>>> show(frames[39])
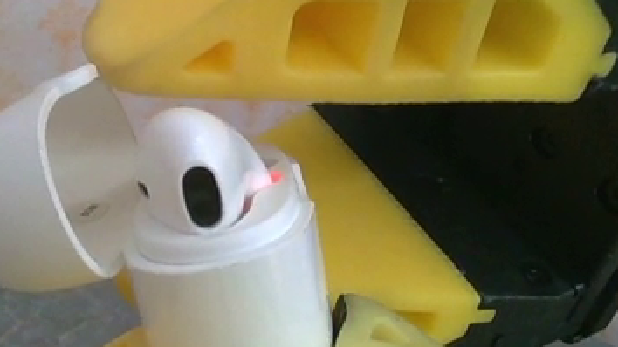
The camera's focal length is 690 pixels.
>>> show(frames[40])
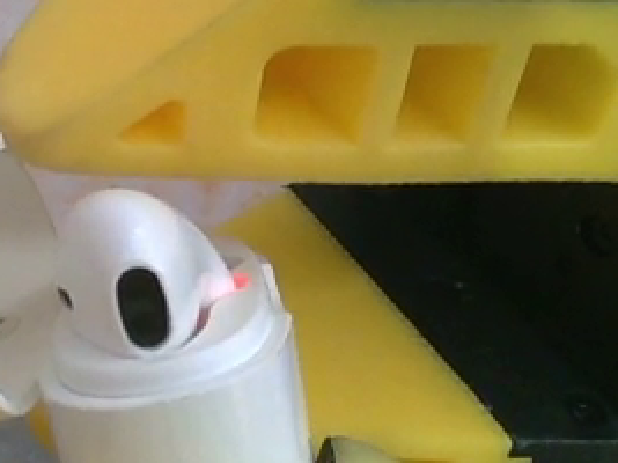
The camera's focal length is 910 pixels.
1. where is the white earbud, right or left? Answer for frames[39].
Left
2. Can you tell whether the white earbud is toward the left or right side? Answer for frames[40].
Left
